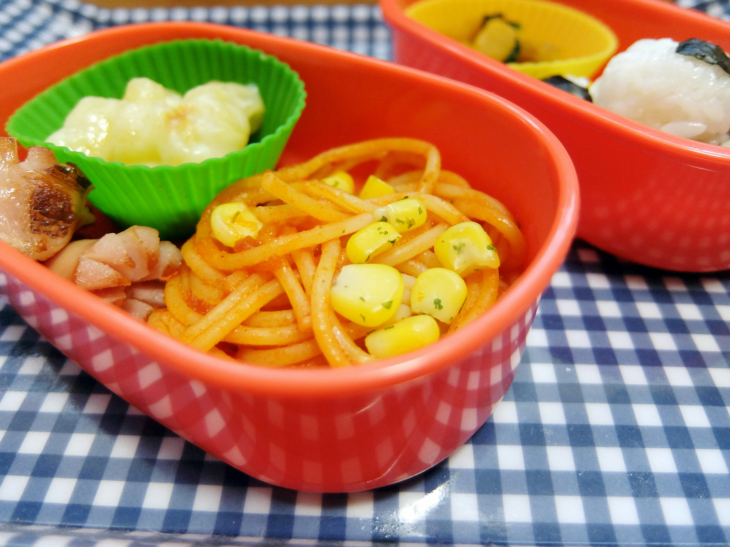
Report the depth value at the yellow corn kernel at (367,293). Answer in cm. 9.7cm
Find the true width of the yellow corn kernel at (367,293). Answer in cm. 0.9cm
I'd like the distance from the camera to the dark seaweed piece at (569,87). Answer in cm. 13.8cm
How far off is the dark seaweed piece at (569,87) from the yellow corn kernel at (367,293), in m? 0.073m
